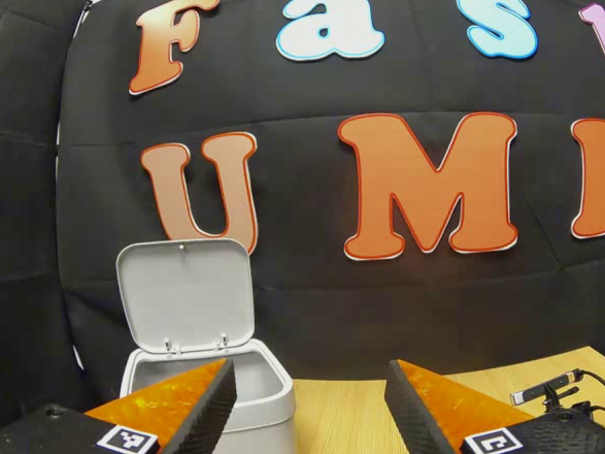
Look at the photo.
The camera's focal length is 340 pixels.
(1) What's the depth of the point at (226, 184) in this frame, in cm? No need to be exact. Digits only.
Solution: 73
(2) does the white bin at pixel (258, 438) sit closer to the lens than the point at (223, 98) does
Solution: Yes.
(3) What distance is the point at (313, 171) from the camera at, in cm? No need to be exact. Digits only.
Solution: 70
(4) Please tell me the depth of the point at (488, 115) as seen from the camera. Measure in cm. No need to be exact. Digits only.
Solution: 58
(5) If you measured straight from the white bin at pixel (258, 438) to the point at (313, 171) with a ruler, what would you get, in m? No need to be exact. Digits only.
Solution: 0.58
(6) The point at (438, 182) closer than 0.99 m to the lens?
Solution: Yes.
